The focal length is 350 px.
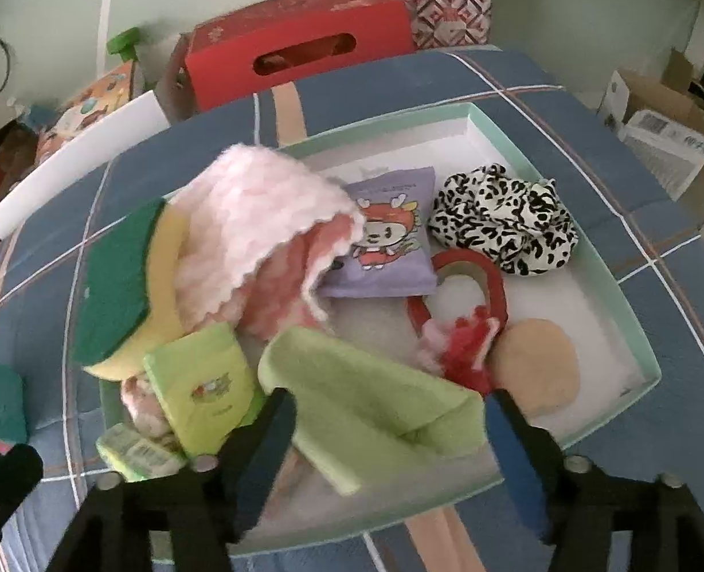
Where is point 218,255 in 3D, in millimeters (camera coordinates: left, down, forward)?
(71, -16, 176)

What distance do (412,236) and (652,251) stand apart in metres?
0.179

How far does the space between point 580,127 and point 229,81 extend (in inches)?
17.22

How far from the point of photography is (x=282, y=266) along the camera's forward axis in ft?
0.574

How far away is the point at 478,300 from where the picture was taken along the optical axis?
0.611 feet

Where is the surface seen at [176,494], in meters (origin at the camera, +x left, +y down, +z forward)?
(0.042, 0.047, 0.063)

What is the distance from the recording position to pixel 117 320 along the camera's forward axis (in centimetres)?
14.4

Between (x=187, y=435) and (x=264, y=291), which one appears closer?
(x=187, y=435)

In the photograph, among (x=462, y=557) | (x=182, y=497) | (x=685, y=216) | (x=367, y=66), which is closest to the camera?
(x=182, y=497)

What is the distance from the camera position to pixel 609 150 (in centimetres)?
23.7

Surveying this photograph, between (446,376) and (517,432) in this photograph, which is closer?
(517,432)

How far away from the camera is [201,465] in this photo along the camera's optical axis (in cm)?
7.3

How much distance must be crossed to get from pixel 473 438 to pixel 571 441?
0.157 feet

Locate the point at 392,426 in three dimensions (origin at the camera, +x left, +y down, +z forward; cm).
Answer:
(-1.7, 6.0, 14.0)

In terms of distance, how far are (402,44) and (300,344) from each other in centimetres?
49.1

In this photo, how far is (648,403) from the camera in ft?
0.450

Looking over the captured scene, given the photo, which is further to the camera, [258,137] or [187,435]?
[258,137]

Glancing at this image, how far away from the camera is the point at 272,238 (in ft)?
0.519

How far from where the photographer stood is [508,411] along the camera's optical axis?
0.297ft

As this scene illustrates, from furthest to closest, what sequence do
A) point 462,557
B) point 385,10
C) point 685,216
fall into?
point 385,10 > point 685,216 > point 462,557

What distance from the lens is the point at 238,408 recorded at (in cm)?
14.4

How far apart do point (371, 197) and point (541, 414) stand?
0.151 meters

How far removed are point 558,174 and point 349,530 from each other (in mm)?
266
